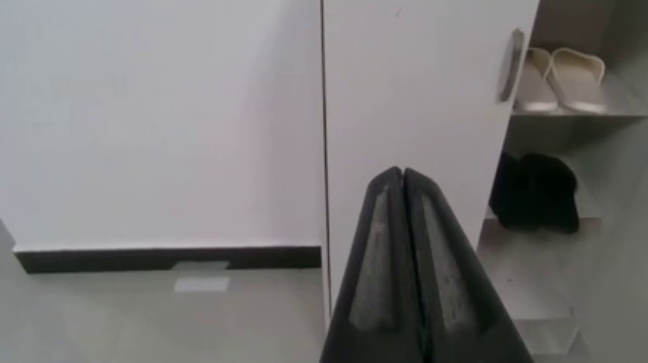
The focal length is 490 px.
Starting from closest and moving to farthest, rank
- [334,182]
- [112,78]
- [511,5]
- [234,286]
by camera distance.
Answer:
[511,5]
[334,182]
[112,78]
[234,286]

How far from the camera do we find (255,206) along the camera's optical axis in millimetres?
971

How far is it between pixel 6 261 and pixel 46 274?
0.108 metres

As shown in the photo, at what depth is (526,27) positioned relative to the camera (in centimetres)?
52.0

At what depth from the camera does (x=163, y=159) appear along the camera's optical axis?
0.905m

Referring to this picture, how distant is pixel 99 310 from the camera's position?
3.259ft

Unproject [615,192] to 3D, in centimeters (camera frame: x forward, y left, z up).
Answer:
(72.4, -45.8, -1.7)

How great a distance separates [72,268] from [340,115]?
30.51 inches

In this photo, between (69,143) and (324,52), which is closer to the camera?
(324,52)

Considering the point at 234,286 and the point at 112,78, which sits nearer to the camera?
the point at 112,78

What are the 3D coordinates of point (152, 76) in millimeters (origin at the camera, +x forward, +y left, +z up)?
(808, 273, 167)

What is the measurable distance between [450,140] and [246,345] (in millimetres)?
571

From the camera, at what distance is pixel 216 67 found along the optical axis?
79.8cm

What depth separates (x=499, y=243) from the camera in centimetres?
95.1

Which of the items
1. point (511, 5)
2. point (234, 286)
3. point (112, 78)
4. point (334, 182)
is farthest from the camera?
point (234, 286)

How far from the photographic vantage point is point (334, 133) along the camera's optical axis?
23.65 inches

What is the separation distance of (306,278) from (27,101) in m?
0.599

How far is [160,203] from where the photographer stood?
966 mm

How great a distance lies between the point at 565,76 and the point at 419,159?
24.8cm

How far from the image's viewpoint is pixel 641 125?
656 millimetres

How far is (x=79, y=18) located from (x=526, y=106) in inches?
25.61

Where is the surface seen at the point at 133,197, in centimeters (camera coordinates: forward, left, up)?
(95.8, 36.3, -3.2)

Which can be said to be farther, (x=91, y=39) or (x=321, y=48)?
(x=91, y=39)
